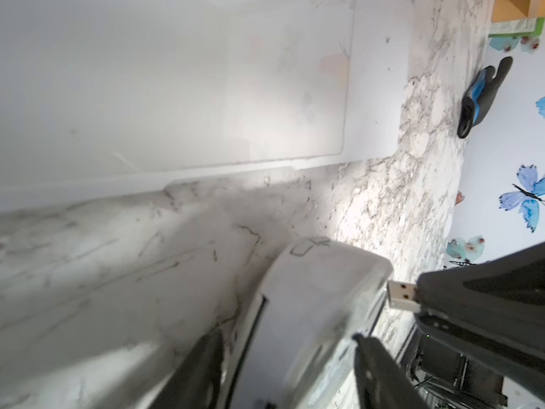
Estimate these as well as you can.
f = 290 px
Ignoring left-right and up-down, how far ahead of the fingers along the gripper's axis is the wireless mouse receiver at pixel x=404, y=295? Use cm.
1.1 cm

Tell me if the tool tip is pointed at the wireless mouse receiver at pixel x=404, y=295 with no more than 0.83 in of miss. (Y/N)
N

